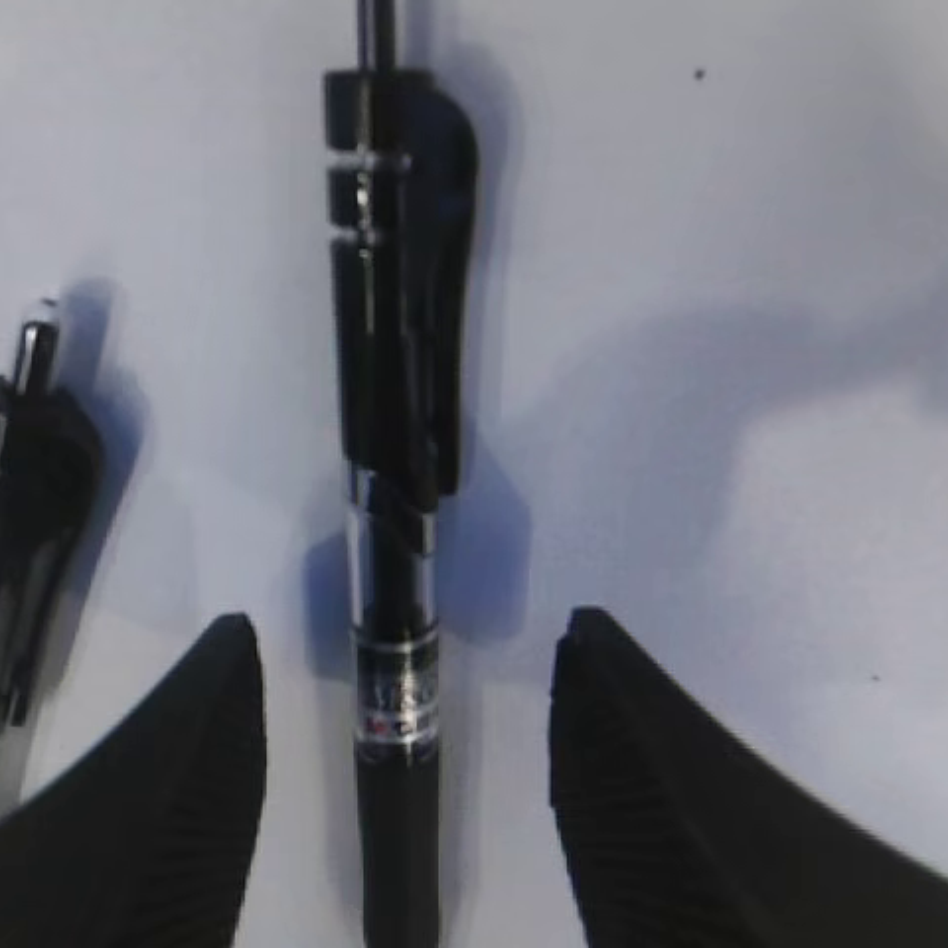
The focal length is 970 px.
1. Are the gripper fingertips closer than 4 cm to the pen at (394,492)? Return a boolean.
True
